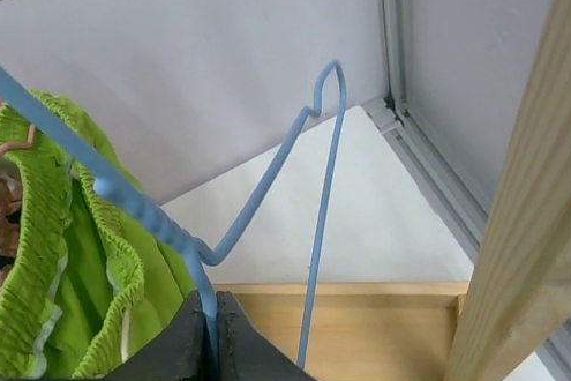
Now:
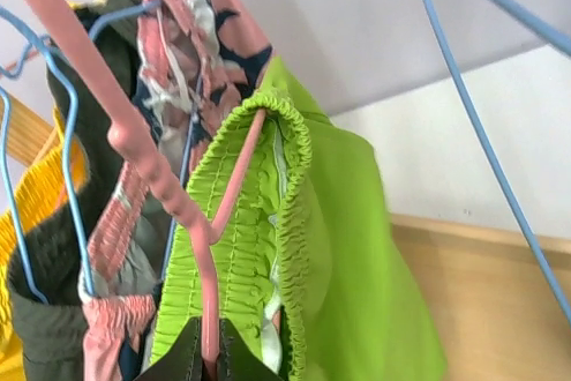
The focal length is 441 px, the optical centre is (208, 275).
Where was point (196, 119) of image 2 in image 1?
out of view
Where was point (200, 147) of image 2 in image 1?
out of view
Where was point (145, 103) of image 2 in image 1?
out of view
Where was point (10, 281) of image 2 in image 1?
out of view
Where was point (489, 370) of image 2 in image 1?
out of view
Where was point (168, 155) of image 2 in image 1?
out of view
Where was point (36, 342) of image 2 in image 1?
out of view
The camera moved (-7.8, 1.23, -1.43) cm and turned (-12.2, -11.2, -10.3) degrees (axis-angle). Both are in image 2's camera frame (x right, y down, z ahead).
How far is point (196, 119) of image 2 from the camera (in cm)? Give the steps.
In image 1: out of view, so can't triangulate
Depth ~ 35.0 cm
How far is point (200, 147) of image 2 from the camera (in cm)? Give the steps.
In image 1: out of view, so can't triangulate
Depth ~ 35.0 cm
